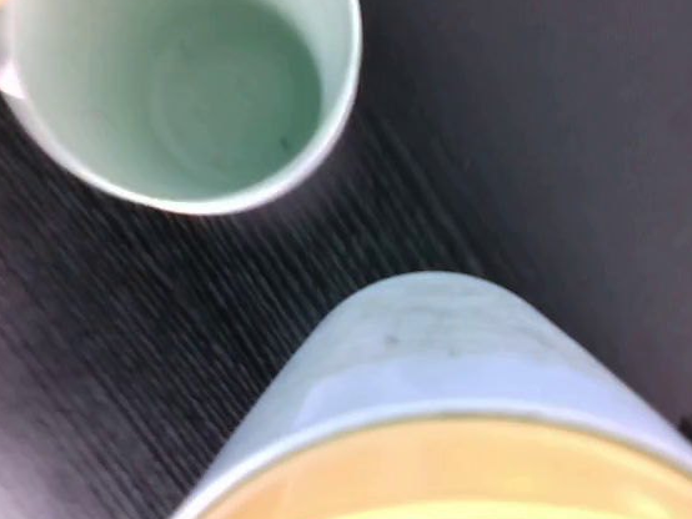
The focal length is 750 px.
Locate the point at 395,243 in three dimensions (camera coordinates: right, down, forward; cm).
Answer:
(1.8, -0.6, 27.0)

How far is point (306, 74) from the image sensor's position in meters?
0.258

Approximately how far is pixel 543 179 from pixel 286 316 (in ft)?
0.339

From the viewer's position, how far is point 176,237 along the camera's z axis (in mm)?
267

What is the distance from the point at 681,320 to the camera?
0.888 ft

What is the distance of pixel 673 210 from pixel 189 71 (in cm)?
17.5

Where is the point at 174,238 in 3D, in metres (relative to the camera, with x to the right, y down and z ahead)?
(-0.061, -0.007, 0.267)

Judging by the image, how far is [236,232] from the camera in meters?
0.268

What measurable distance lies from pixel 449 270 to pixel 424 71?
0.071 metres

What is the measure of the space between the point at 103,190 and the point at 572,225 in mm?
166

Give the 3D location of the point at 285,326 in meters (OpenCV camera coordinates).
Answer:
(-0.022, 0.024, 0.269)

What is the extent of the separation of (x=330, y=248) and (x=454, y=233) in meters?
0.044

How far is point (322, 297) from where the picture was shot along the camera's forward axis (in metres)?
0.269

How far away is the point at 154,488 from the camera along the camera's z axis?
10.64 inches

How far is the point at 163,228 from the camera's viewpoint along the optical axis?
0.267m

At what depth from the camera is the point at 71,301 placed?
268 millimetres

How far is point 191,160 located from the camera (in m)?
0.256
